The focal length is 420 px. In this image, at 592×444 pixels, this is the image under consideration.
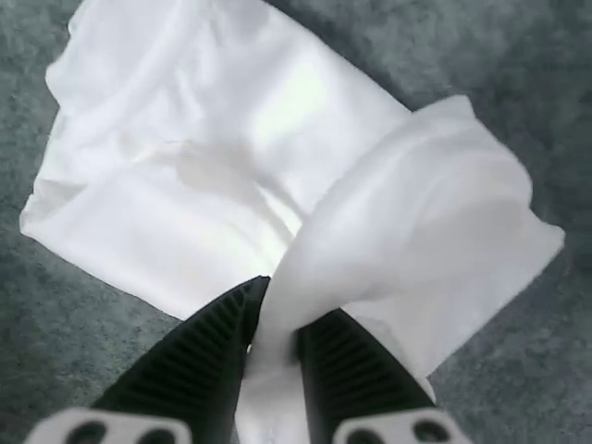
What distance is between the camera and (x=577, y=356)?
0.21 m

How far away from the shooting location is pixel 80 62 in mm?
156

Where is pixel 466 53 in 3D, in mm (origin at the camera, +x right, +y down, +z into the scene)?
(62, -65, 161)

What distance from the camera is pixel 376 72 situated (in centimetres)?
16.2

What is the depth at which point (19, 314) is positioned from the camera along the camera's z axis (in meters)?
0.20

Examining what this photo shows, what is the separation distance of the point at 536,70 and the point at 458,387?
0.15m

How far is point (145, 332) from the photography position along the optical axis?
0.662 ft

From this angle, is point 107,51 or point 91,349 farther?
point 91,349

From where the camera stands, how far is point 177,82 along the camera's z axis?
0.503ft

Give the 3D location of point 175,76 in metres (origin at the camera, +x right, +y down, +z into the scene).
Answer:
(-0.047, -0.053, 0.153)

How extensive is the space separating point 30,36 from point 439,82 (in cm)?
15.8

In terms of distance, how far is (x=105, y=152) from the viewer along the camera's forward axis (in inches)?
6.25

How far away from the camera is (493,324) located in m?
0.20

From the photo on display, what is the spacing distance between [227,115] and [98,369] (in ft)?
0.48

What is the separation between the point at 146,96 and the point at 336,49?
73 millimetres

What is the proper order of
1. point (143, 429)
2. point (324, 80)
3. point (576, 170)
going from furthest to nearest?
point (576, 170)
point (324, 80)
point (143, 429)

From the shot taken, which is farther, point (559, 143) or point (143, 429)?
point (559, 143)
